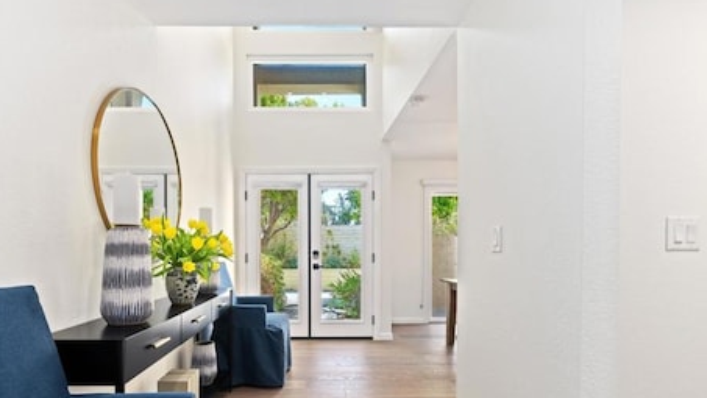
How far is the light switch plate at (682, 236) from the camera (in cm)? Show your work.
Opposite edges: (681, 217), (681, 251)
Actual size ≈ 12.9 cm
Size in the image = 251 - 217 = 34 px
Focal length ≈ 470 px
Depth = focal length * actual size / size in the image = 470 * 12.9 / 34 = 178.3 cm
